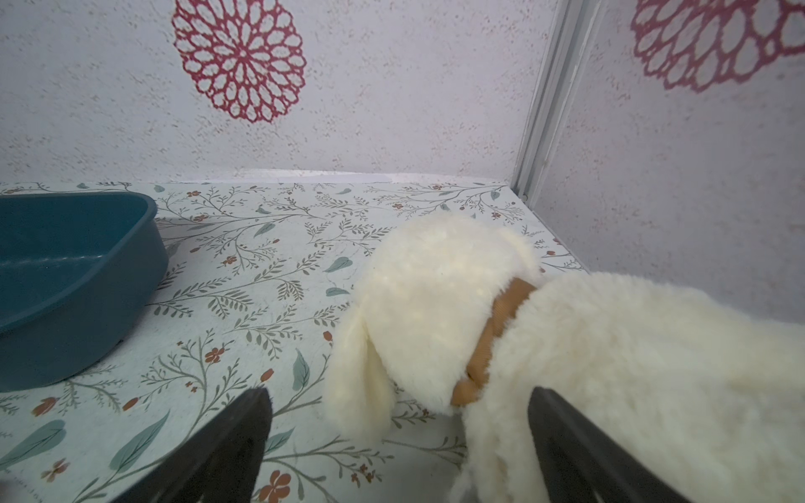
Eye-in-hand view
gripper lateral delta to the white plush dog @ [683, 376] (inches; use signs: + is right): 4
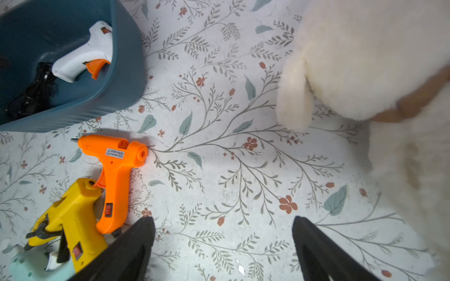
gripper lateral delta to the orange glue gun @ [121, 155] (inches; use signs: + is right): -5
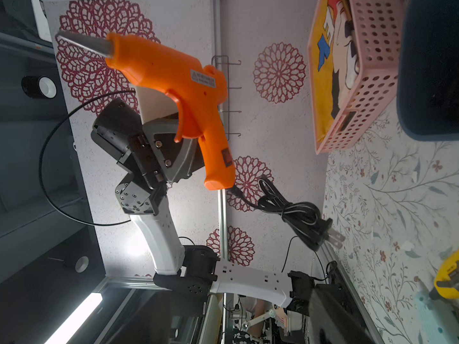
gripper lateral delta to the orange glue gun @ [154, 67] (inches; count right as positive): -3
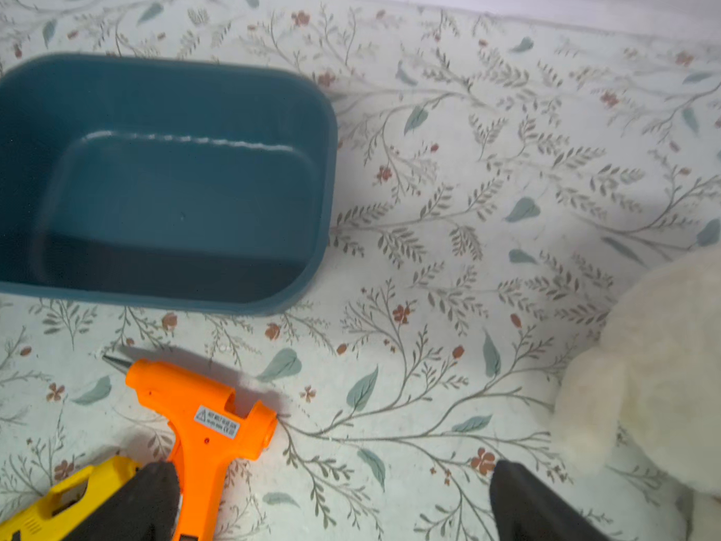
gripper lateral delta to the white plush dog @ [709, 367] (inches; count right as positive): 7
